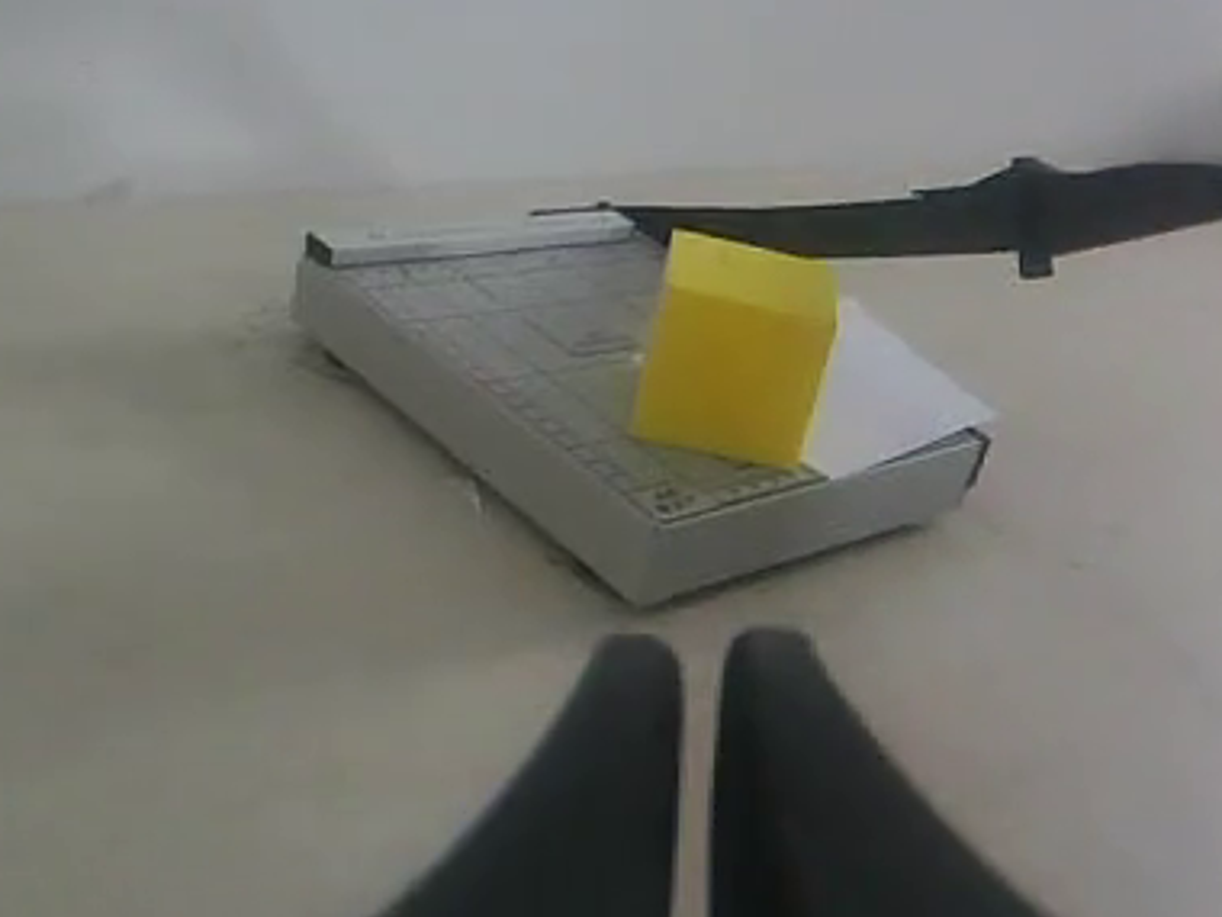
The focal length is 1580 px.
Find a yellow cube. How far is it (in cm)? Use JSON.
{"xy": [731, 349], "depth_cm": 53.5}
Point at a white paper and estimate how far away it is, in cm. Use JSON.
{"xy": [902, 384], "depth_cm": 63.9}
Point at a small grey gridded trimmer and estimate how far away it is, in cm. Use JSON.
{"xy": [500, 339], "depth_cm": 59.7}
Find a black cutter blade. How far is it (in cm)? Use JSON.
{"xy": [982, 213], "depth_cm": 60.6}
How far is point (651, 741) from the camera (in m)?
0.095
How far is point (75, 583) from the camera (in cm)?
45.5
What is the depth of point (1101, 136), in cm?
122.4
